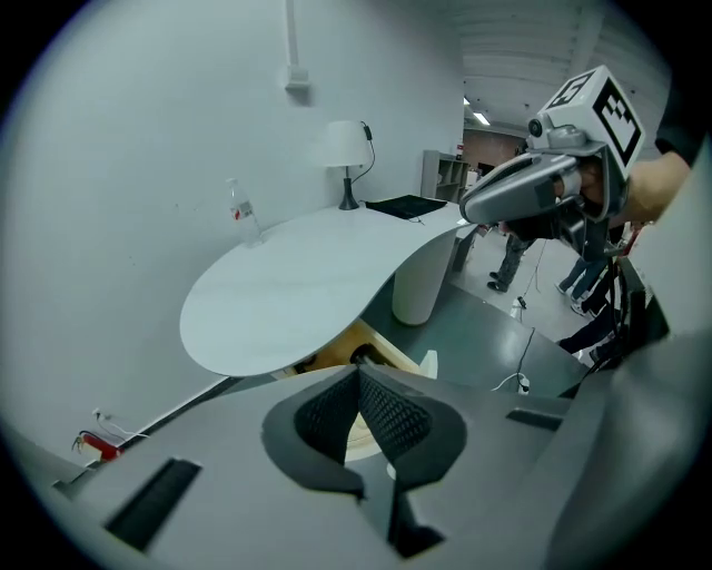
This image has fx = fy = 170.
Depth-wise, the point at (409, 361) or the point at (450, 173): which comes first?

point at (409, 361)

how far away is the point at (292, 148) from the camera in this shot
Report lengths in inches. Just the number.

20.9

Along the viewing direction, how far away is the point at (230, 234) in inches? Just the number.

21.2

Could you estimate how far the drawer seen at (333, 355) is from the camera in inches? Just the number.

18.2

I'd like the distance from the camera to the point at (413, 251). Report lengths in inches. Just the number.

16.8

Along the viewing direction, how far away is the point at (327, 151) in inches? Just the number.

21.3

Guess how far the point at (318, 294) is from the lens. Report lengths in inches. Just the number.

12.9

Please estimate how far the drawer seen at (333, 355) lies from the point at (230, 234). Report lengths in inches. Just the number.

22.7

